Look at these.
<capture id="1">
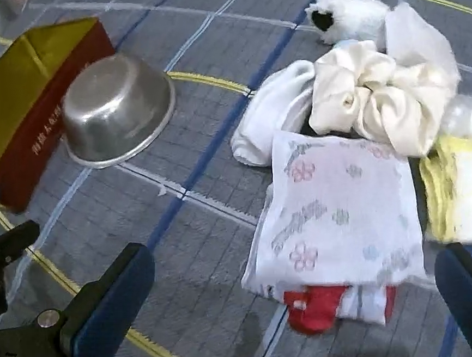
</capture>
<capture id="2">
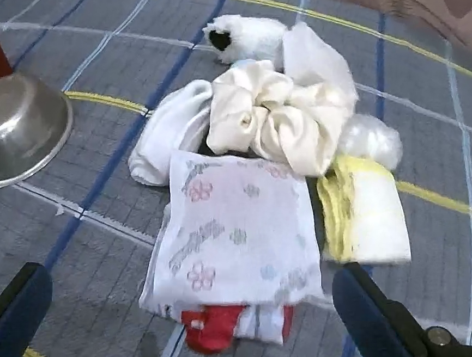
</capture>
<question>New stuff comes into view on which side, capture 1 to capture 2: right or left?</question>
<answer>right</answer>
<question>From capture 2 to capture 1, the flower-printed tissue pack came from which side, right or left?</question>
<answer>left</answer>
